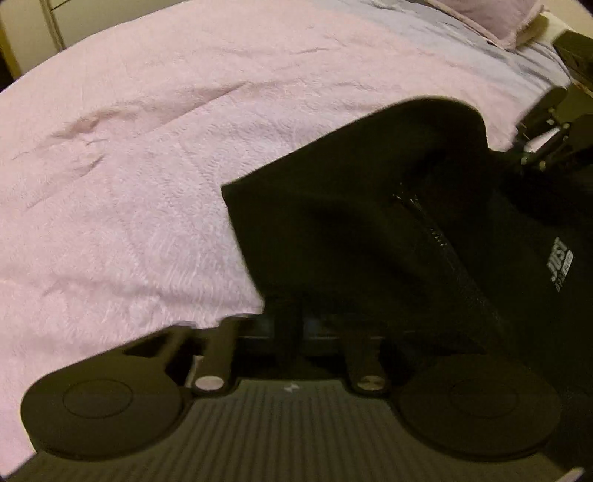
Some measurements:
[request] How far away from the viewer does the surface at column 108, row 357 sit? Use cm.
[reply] 6.2
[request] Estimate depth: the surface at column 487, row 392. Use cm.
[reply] 5.2
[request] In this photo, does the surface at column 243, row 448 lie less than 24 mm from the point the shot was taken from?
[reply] No.
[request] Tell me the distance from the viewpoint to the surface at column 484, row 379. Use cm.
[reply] 5.5
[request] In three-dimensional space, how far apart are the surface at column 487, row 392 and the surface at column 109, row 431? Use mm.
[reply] 91
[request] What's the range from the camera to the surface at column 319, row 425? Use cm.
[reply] 5.0
